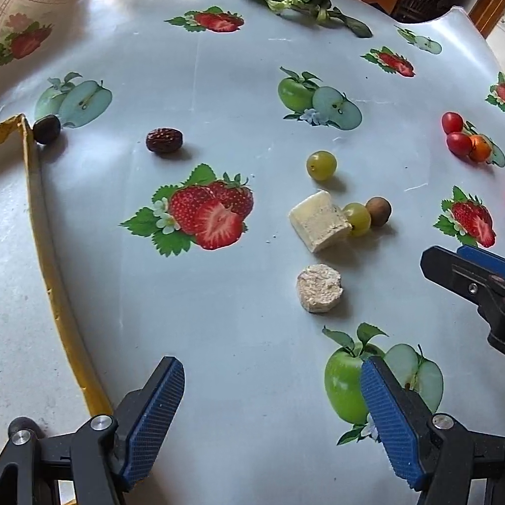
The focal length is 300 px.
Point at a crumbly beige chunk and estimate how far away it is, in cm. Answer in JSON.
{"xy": [320, 290], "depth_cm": 18.6}
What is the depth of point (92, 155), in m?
0.205
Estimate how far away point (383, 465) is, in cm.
15.8
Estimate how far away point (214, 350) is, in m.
0.176
